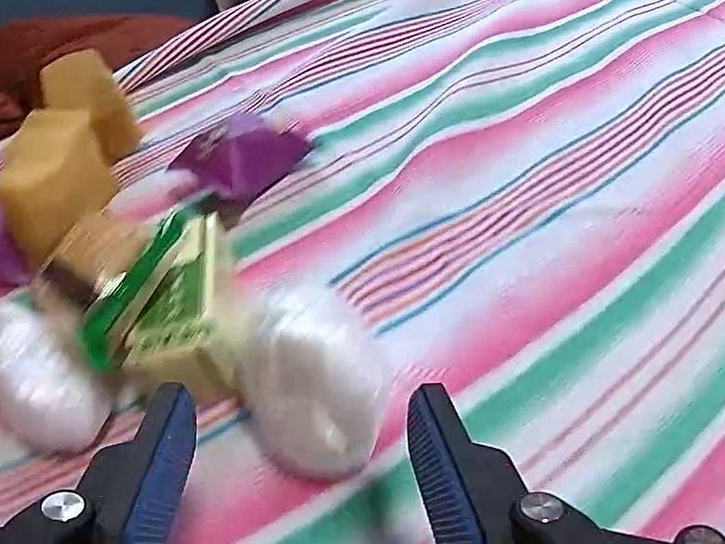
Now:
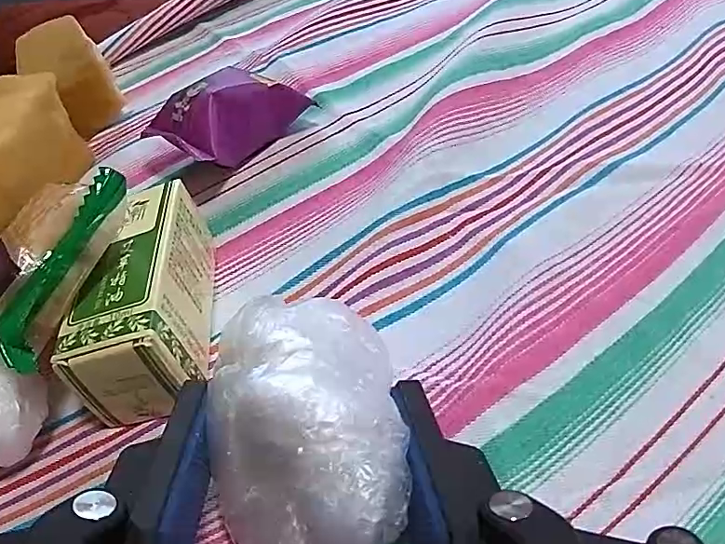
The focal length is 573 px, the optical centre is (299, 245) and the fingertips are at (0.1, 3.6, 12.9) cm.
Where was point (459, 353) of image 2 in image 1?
[436, 359]
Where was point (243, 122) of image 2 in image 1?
[258, 163]
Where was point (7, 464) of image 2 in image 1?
[76, 448]
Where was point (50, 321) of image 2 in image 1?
[121, 331]
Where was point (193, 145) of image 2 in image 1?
[215, 181]
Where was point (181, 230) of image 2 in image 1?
[218, 257]
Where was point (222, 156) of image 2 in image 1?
[242, 192]
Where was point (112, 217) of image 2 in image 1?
[172, 248]
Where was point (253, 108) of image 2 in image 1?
[267, 151]
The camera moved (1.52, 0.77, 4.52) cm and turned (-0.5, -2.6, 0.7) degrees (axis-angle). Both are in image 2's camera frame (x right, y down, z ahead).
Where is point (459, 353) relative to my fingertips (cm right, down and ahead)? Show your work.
Same point in image 1: (436, 359)
Lens distortion: small
With the camera's turn undone = (436, 359) rotated by (0.5, 2.6, -0.7) degrees = (465, 353)
Parallax in x = 465 − 459 = 6 px, too small to triangulate
Estimated depth ≈ 13.6 cm
Right of the camera ≈ 4.0 cm
Down from the camera ≈ 2.7 cm
Offset = (right, down, depth) − fingertips = (4.0, 2.7, 13.6) − (0.1, 3.6, 12.9) = (3.9, -0.9, 0.7) cm
Would the fingertips close on that exact spot? maybe
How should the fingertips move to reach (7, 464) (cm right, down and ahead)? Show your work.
Same point in image 1: (76, 448)
Lens distortion: too large to triangulate
Estimated depth ≈ 13.9 cm
Right of the camera ≈ -8.3 cm
Down from the camera ≈ 6.2 cm
Offset = (right, down, depth) − fingertips = (-8.3, 6.2, 13.9) − (0.1, 3.6, 12.9) = (-8.4, 2.6, 1.0) cm
Would the fingertips close on that exact spot? no
